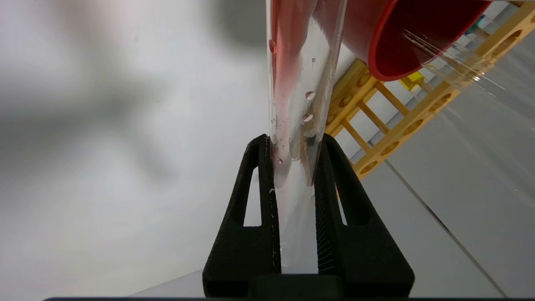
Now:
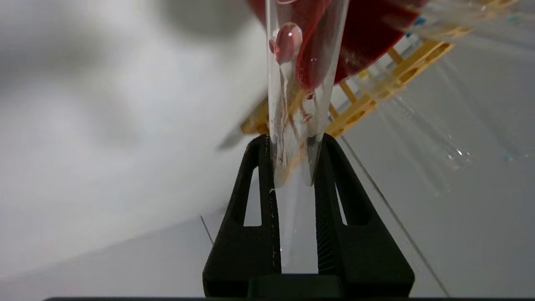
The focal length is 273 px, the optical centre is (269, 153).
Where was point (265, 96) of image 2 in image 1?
hidden
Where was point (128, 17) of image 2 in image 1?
[182, 26]
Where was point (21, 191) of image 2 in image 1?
[66, 221]
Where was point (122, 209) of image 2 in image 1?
[160, 245]
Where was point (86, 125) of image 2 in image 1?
[133, 146]
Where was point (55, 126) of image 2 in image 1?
[104, 146]
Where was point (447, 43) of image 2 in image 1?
[518, 33]
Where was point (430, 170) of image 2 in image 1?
[497, 189]
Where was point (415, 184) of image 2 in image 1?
[480, 206]
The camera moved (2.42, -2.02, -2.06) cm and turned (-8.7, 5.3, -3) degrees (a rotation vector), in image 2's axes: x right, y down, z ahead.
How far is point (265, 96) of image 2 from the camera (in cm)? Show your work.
Same point in image 1: hidden, so can't triangulate
Estimated depth ≈ 33.5 cm
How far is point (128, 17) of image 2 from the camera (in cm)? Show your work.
Same point in image 1: (182, 26)
Lens distortion: small
Without the rotation = (182, 26) rotated by (8.7, -5.3, 3) degrees = (153, -41)
Parallax in y = -41 - 17 = -58 px
Pixels from centre = -41 - 153 = -194 px
Depth = (focal length · move down - pixels from centre · move ahead) / parallax = (273 · (-2.02) - (-194) · (-2.06)) / (-58) = (-551.46 - 399.64) / (-58) = -951.1 / (-58) = 16.4 cm
